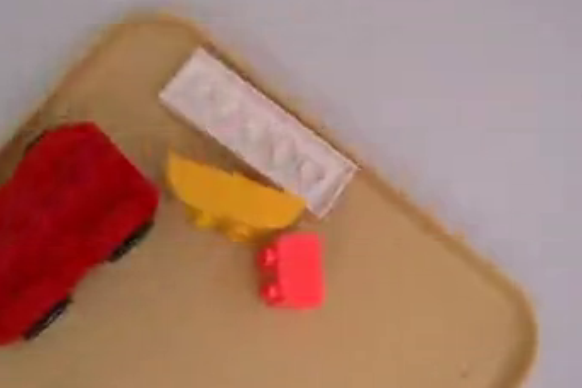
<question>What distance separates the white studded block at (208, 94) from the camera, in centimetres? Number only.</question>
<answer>32.0</answer>
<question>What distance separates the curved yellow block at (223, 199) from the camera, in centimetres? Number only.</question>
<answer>29.5</answer>
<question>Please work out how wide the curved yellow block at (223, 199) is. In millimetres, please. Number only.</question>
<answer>26</answer>
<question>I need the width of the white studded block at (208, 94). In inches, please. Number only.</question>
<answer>1.2</answer>
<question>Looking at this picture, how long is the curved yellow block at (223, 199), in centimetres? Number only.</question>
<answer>5.6</answer>
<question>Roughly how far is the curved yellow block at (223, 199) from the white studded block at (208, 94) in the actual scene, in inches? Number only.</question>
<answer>2.3</answer>
